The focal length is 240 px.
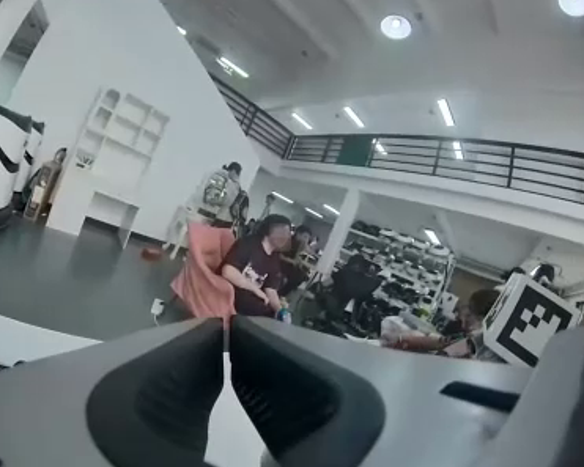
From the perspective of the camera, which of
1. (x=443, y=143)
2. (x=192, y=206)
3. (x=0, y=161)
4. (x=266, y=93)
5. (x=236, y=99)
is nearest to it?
(x=0, y=161)

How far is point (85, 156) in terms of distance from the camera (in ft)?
6.88

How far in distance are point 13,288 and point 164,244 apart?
254.4cm

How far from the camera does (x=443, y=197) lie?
155.47 inches

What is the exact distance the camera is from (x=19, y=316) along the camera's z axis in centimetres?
79.0

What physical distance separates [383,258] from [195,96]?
4.26m

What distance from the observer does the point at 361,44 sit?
16.669 ft

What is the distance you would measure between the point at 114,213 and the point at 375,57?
6.91 metres

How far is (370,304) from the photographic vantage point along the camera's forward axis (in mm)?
4439

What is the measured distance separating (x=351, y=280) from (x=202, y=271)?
2321mm

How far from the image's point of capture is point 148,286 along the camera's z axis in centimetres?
206.5

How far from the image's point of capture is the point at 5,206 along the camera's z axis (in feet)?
3.62

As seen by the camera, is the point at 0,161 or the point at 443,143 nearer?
the point at 0,161

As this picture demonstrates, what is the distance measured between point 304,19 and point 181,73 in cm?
407.2

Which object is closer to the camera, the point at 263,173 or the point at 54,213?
the point at 54,213

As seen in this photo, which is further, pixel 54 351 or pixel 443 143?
pixel 443 143

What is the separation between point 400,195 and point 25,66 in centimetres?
610.2

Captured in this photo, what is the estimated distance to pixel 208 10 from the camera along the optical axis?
4536mm

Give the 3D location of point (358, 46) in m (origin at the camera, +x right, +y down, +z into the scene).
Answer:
(1.972, -4.615, 5.150)

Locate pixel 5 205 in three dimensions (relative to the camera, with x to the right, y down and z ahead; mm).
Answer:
(-2381, -143, 1098)

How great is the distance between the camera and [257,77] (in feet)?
23.61

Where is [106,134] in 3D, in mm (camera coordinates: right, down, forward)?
(-2243, -1205, 2183)

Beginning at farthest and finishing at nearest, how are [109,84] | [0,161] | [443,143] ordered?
[443,143]
[109,84]
[0,161]
